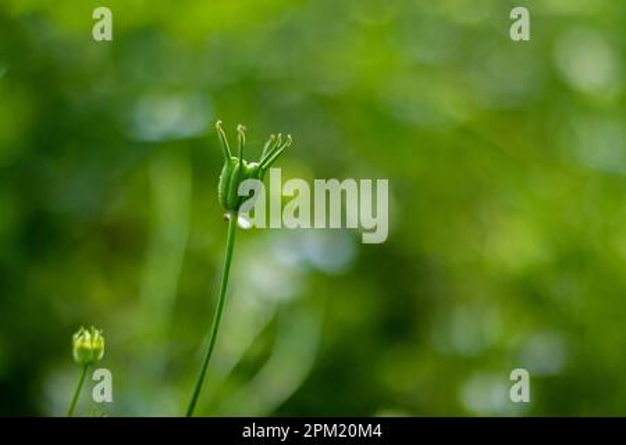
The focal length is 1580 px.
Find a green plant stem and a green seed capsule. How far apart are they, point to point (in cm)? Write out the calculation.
Green plant stem: pixel (217, 310), depth ≈ 33.8 cm
Green seed capsule: pixel (244, 167), depth ≈ 36.1 cm
Difference in the image plane ≈ 3.2 cm
Depth difference = 36.1 − 33.8 = 2.3 cm
Total distance = √(difference in the image plane² + depth difference²) = √(3.2² + 2.3²) = 3.9 cm
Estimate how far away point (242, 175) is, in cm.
36.2
